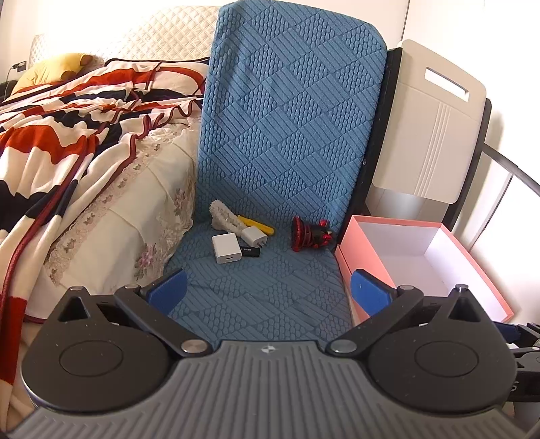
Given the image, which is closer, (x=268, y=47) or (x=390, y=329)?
(x=390, y=329)

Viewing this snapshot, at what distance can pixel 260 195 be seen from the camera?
0.591m

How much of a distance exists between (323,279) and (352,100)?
382mm

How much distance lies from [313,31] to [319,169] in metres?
0.303

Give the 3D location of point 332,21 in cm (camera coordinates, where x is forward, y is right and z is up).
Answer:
(39.0, 12.7, 38.6)

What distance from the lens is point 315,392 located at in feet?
0.141

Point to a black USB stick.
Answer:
(250,252)

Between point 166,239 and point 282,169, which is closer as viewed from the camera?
point 166,239

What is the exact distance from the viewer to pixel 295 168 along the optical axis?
21.62 inches

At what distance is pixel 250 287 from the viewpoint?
0.471 metres

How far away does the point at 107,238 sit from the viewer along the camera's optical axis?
0.979 feet

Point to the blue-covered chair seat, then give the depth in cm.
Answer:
(263, 286), 47.9 cm

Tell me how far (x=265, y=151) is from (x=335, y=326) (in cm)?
38.6

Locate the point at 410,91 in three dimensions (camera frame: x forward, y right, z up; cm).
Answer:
(41.9, 29.4, 25.1)

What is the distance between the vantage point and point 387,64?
404 millimetres

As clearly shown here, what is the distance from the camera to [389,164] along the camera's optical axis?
19.70 inches

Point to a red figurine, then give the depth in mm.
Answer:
(308, 232), 575 mm

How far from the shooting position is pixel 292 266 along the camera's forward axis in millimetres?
541

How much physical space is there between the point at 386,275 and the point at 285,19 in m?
0.532

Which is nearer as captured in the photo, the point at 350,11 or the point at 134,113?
the point at 134,113
